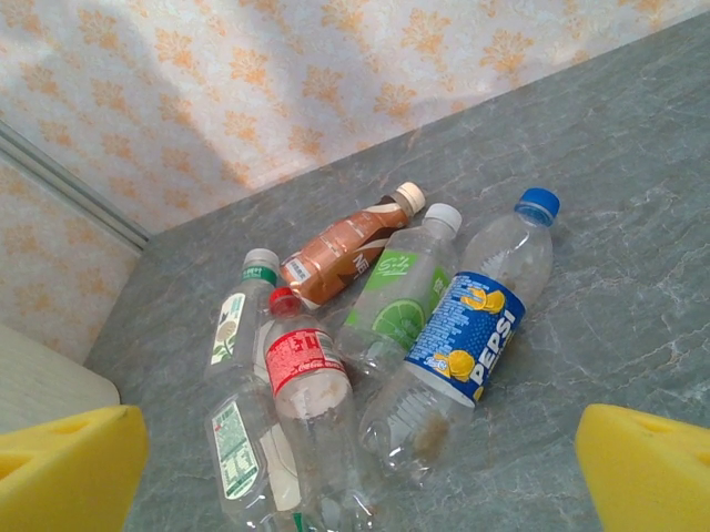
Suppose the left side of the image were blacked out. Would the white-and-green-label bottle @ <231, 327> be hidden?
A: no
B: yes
B
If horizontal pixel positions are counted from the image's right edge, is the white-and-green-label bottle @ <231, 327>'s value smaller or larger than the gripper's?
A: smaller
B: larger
B
